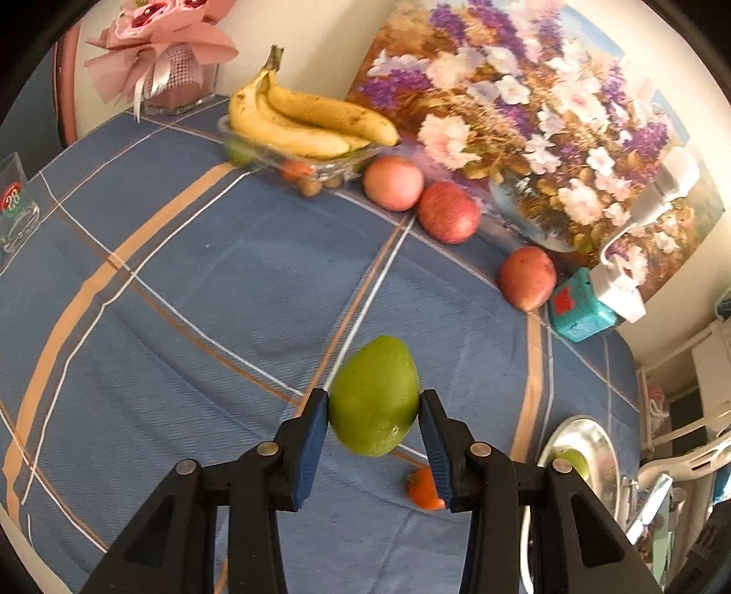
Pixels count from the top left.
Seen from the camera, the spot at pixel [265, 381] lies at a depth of 19.2 cm.
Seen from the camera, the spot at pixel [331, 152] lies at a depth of 25.8 cm.
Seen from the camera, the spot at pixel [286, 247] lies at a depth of 25.1 cm.
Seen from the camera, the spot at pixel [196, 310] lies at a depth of 19.4 cm.
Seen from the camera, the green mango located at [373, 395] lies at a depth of 10.2 cm.
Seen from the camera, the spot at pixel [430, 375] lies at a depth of 24.1 cm.
